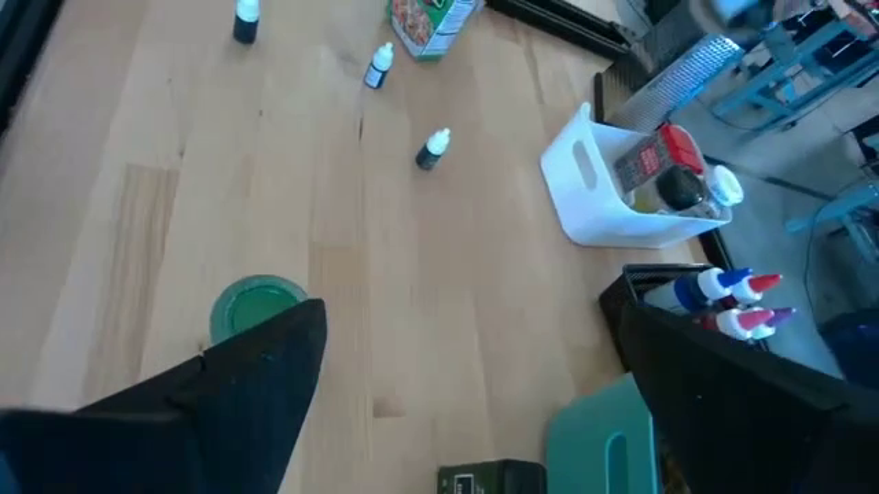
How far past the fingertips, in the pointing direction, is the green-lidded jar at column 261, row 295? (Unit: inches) 3.2 in
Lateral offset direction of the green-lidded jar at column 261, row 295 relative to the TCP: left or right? left
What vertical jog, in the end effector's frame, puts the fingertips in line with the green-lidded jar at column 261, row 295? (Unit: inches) 1.4 in down
